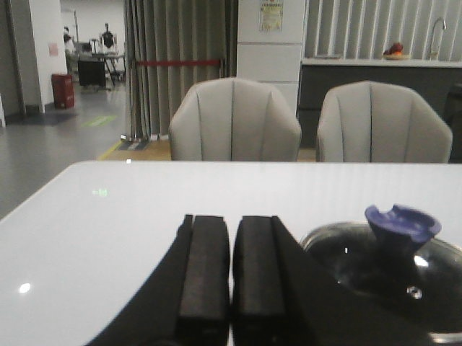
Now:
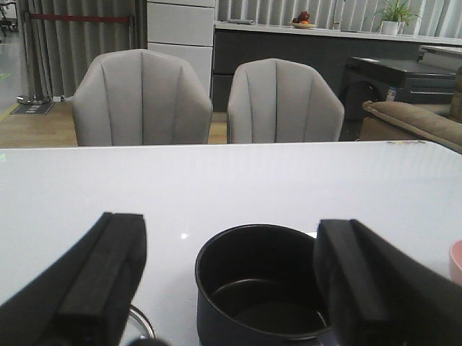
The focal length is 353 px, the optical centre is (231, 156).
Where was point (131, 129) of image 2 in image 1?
[221, 153]
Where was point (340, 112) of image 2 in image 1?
[447, 137]
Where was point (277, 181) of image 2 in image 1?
[379, 197]
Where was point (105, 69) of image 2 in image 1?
[200, 96]
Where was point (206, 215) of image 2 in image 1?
[300, 224]
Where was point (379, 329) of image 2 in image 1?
on the gripper
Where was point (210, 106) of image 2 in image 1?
[299, 131]
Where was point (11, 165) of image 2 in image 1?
[116, 174]
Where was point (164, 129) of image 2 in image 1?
[252, 154]
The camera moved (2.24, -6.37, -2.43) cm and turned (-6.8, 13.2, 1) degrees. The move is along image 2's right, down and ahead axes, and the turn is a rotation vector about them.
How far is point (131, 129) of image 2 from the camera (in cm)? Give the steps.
In image 1: (221, 153)
Lens distortion: small
Without the rotation = (221, 153) rotated by (6.8, -13.2, -1) degrees = (137, 111)
Shift in y = 111 − 129 = -18 px
Pixels from centre = 111 − 156 = -45 px
Depth = (focal length × move down − pixels from centre × move ahead) / shift = (353 × (-6.37) − (-45) × (-2.43)) / (-18) = (-2248.61 − 109.35) / (-18) = -2357.96 / (-18) = 131.0 cm
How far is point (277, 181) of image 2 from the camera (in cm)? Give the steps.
In image 1: (379, 197)
Lens distortion: small
Without the rotation = (379, 197) rotated by (6.8, -13.2, -1) degrees = (290, 152)
Shift in y = 152 − 181 = -29 px
Pixels from centre = 152 − 156 = -4 px
Depth = (focal length × move down − pixels from centre × move ahead) / shift = (353 × (-6.37) − (-4) × (-2.43)) / (-29) = (-2248.61 − 9.72) / (-29) = -2258.33 / (-29) = 77.9 cm
